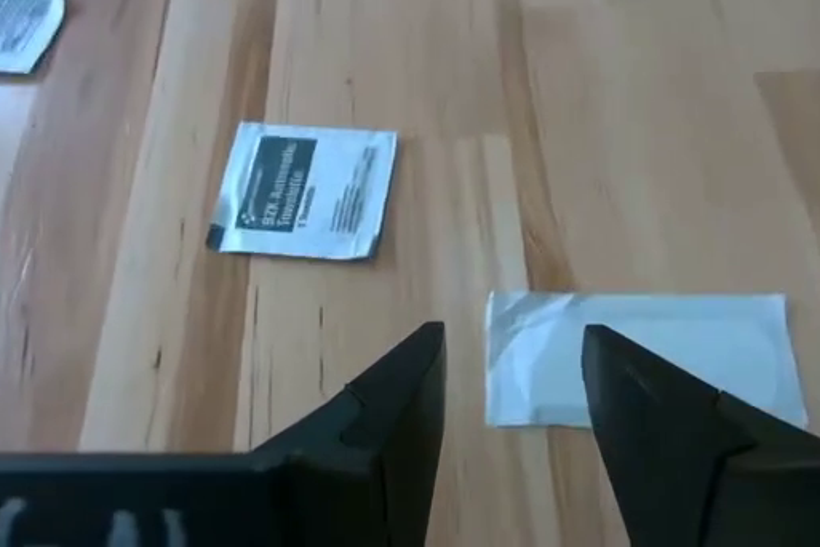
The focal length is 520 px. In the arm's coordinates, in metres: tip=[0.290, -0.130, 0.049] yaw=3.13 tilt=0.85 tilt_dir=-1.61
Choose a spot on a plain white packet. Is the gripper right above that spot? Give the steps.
Plain white packet: pixel (696, 336)
Going straight down, the gripper lands at: (504, 411)
Gap right in the picture ≈ 0.062 m
Gap up in the picture ≈ 0.023 m
Picture right, in the arm's axes = (cos(yaw), sin(yaw)) = (cos(3.13), sin(3.13)) = (-1.000, 0.012)
Picture up, in the arm's axes = (-sin(yaw), cos(yaw)) = (-0.012, -1.000)
Move = gap right * picture right + gap up * picture up = 0.062 * (-1.000, 0.012) + 0.023 * (-0.012, -1.000) = (-0.062, -0.022) m
New position = tip + move = (0.290, -0.130) + (-0.062, -0.022) = (0.228, -0.152) m
Distance to move = sqrt((-0.062)^2 + (-0.022)^2) = 0.066 m
Lined up (within 0.02 m)? 0.066 >= 0.02, so no
